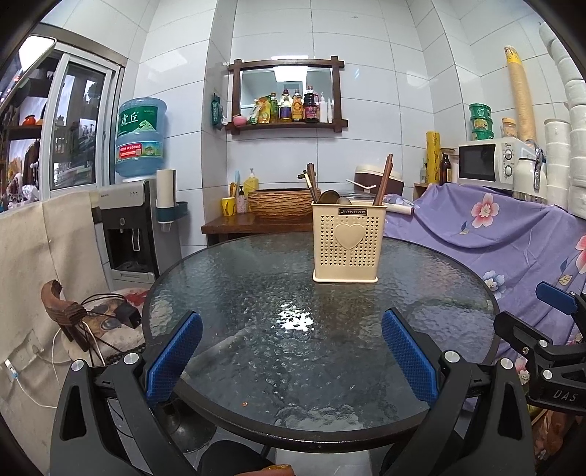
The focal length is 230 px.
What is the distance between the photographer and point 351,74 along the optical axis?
1.173 meters

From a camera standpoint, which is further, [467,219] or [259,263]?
[467,219]

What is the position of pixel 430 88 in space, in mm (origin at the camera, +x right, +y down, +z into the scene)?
(1045, -1191, 1142)

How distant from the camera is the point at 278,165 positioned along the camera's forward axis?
4.536ft

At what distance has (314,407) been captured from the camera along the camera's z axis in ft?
0.584

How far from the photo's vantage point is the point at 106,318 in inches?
16.54

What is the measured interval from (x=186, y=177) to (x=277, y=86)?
867mm

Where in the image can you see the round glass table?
(256, 293)

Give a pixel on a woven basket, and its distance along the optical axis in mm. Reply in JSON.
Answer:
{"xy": [282, 203], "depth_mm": 1024}

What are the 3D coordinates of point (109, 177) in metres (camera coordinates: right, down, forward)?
(-0.977, -0.367, 0.859)

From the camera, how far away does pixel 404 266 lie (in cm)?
51.3

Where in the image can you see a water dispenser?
(128, 226)

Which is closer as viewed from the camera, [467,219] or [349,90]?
[467,219]

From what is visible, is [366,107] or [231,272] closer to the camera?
[231,272]

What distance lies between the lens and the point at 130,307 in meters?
0.430

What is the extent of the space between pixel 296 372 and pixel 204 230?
941 mm

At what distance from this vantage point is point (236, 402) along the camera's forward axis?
0.183 metres

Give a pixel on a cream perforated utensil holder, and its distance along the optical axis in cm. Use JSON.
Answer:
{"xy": [348, 241], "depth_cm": 41.4}

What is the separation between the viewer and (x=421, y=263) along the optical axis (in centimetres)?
53.2

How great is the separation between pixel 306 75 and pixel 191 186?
3.455 ft

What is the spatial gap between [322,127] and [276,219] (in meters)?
0.718
